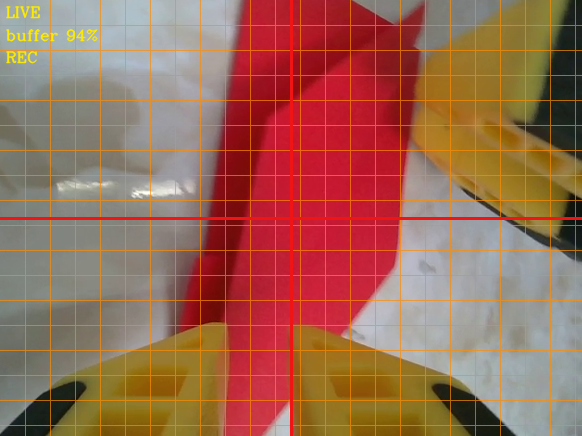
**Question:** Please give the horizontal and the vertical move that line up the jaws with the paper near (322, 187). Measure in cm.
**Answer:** Just 2.3 cm to the right and 1.3 cm up.

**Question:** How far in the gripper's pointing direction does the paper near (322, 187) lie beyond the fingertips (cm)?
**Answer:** 6.2 cm or so.

